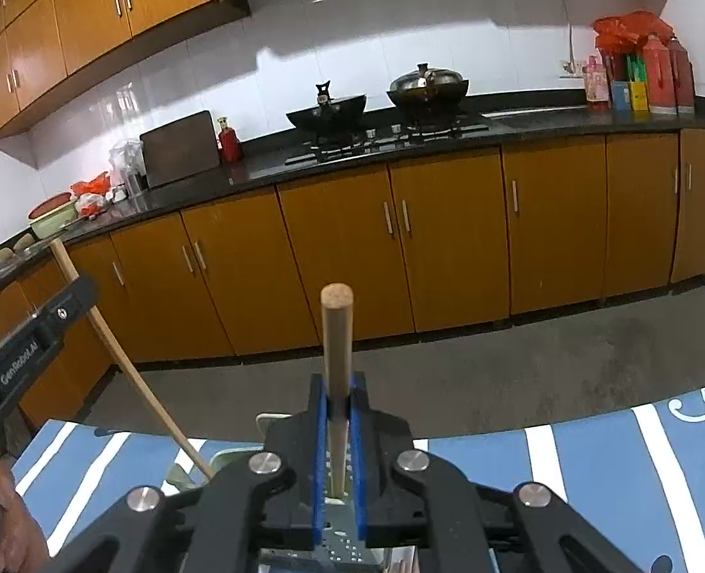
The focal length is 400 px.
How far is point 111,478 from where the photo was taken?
38.9cm

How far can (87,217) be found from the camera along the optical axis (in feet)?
5.58

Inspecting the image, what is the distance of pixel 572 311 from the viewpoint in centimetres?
148.2

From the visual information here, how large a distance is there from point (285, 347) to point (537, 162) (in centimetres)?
120.7

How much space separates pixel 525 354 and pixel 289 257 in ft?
3.10

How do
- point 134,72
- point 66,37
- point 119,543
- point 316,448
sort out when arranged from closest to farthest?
1. point 119,543
2. point 316,448
3. point 66,37
4. point 134,72

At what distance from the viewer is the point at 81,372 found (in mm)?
1523

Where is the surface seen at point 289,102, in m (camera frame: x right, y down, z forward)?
(-0.287, -0.851, 1.666)

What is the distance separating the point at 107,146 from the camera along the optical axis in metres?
1.78

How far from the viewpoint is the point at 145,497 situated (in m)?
0.06

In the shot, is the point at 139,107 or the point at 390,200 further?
the point at 139,107

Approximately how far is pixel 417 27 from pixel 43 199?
240.2 centimetres

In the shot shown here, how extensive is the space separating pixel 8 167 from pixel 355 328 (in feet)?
7.41

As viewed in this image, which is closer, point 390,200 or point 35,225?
point 390,200

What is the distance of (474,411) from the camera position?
1.18 metres

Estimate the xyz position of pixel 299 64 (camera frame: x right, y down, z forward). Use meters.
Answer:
(-0.231, -1.011, 1.582)

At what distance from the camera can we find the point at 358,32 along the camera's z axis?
1.50 metres

